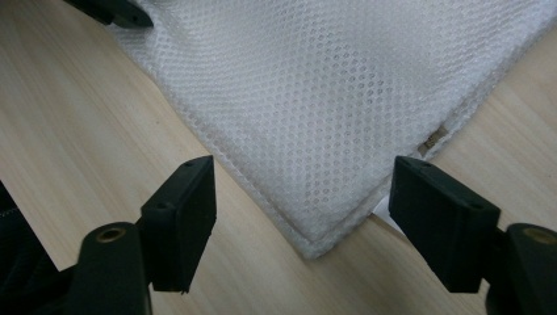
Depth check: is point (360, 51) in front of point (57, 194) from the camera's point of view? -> yes
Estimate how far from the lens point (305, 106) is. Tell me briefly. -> About 14 centimeters.
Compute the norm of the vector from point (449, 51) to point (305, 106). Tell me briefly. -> My estimate is 7 centimeters.
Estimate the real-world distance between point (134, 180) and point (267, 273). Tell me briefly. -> Just about 9 centimeters.
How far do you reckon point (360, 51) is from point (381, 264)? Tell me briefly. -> They're about 10 centimeters apart.
